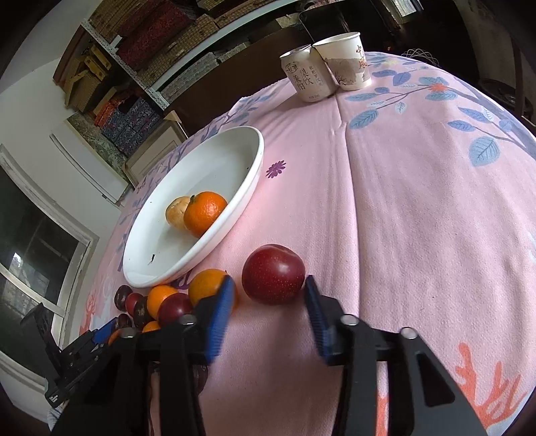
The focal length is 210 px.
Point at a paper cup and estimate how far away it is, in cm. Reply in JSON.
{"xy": [354, 70], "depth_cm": 20.4}
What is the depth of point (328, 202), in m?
0.155
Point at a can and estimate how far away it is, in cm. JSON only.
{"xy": [304, 67], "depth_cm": 22.5}
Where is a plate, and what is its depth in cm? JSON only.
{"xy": [226, 164], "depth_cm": 28.2}
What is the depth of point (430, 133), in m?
0.122
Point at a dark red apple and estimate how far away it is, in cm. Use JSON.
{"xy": [274, 271], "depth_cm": 11.2}
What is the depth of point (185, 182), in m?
0.325
